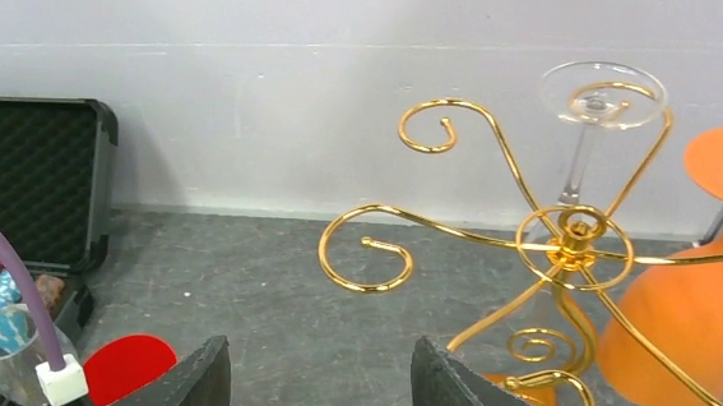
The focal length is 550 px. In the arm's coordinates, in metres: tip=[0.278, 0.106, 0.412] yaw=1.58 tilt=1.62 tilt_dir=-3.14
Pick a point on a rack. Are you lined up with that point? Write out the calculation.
Rack: pixel (568, 226)
Going straight down, the gripper lands: below the image
Gap right in the image ≈ 0.117 m
Gap up in the image ≈ 0.116 m
Image right, in the arm's axes = (cos(yaw), sin(yaw)) = (cos(1.58), sin(1.58)) = (-0.009, 1.000)
Image up, in the arm's axes = (-sin(yaw), cos(yaw)) = (-1.000, -0.009)
Move = gap right × image right + gap up × image up = 0.117 × (-0.009, 1.000) + 0.116 × (-1.000, -0.009) = (-0.117, 0.116) m
New position = tip + move = (0.278, 0.106) + (-0.117, 0.116) = (0.161, 0.222) m
Distance to move = √((-0.117)² + 0.116²) = 0.165 m
Lined up (within 0.02 m)? 0.165 ≥ 0.02, so no
